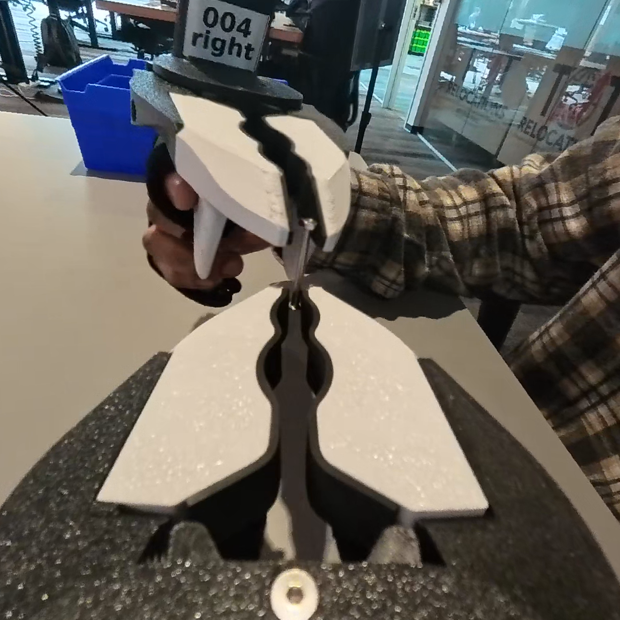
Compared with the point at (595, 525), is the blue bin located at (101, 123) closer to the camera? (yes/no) no
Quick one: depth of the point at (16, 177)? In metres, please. roughly 0.470m
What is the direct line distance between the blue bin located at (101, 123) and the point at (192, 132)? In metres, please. roughly 0.442m
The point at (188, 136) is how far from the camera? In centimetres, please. roughly 13.3cm
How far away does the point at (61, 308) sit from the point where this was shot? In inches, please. roughly 12.1in
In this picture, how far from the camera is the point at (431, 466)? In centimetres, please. roughly 7.0cm
